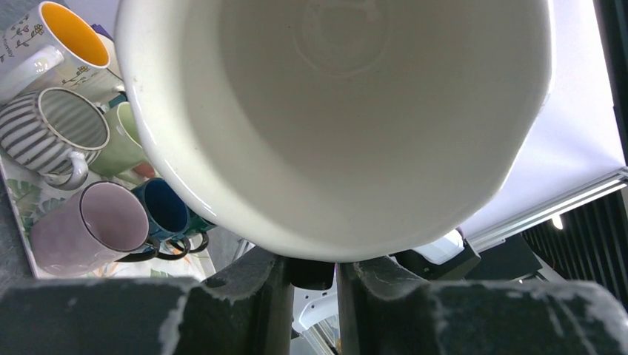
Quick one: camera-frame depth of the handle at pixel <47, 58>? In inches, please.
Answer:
approximately 13.8 inches
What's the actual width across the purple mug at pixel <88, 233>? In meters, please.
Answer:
approximately 0.080 meters
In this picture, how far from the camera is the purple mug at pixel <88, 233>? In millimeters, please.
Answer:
approximately 322 millimeters
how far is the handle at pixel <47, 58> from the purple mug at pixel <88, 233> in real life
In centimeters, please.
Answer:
approximately 20.1 centimeters
